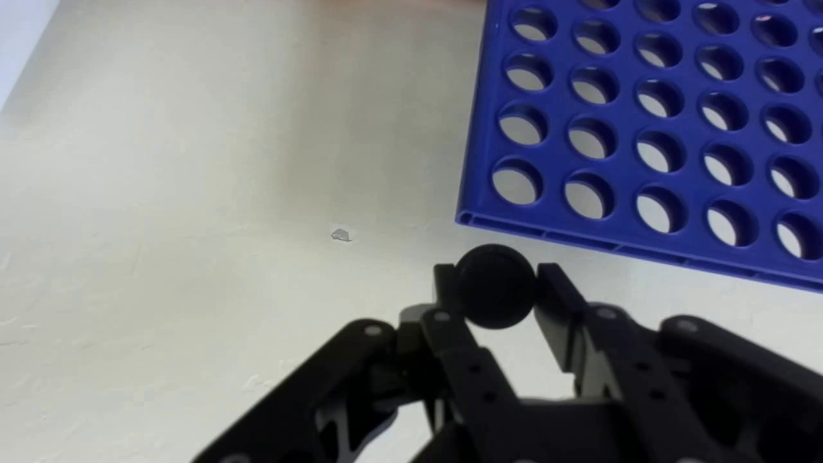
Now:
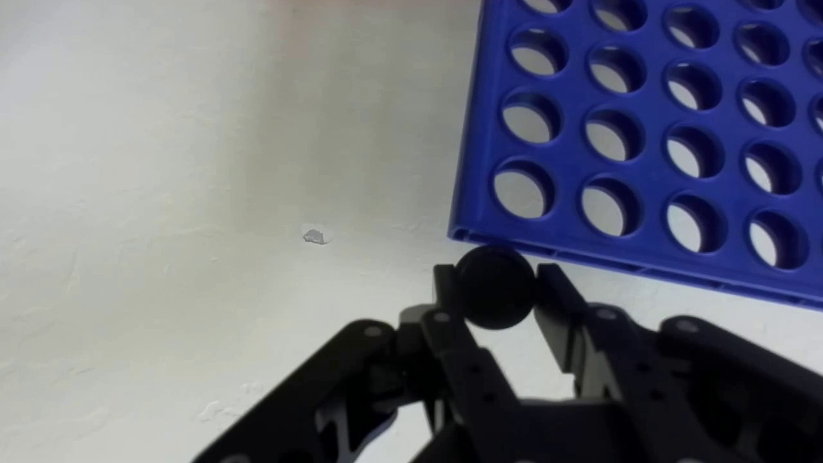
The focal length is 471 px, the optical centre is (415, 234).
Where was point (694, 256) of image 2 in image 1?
[661, 235]
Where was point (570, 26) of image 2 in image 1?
[555, 51]
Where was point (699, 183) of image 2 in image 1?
[664, 176]
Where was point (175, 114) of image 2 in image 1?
[221, 130]
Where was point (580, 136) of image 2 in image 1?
[563, 139]
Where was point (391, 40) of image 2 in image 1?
[407, 64]
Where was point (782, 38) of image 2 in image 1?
[737, 58]
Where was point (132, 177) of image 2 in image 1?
[185, 183]
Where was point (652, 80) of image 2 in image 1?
[625, 93]
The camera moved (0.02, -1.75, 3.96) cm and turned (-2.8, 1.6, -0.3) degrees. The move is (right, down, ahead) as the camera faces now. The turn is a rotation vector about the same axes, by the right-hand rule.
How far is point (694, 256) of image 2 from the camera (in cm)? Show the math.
Match in image 1: (661, 235)
Lens distortion: small
Corrected for the turn = (661, 235) rotated by (2.8, -1.6, 0.3) degrees = (645, 213)
Disparity in x = 645 − 694 = -49 px
Pixels from centre = 645 − 415 = 230 px
Depth = (focal length × move right − pixels from centre × move ahead) ÷ disparity = (471 × 0.02 − 230 × 3.96) ÷ (-49) = (9.42 − 910.8) ÷ (-49) = -901.38 ÷ (-49) = 18.4 cm
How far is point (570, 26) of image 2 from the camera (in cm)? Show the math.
Match in image 1: (555, 51)
Lens distortion: small
Corrected for the turn = (555, 51) rotated by (2.8, -1.6, 0.3) degrees = (545, 26)
Disparity in x = 545 − 570 = -25 px
Pixels from centre = 545 − 415 = 130 px
Depth = (focal length × move right − pixels from centre × move ahead) ÷ disparity = (471 × 0.02 − 130 × 3.96) ÷ (-25) = (9.42 − 514.8) ÷ (-25) = -505.38 ÷ (-25) = 20.2 cm
